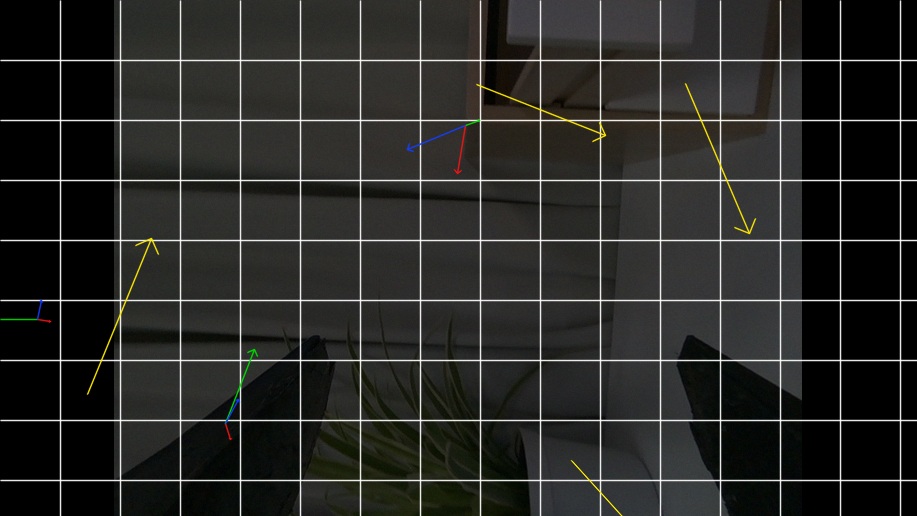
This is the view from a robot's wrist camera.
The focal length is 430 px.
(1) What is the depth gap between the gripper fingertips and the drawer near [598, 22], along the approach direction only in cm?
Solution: 12.4 cm
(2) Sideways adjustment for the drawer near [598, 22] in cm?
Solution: right: 4.8 cm
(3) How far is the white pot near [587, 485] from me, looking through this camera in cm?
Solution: 43.4 cm
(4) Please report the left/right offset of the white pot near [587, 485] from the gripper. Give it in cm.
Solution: right: 12.2 cm
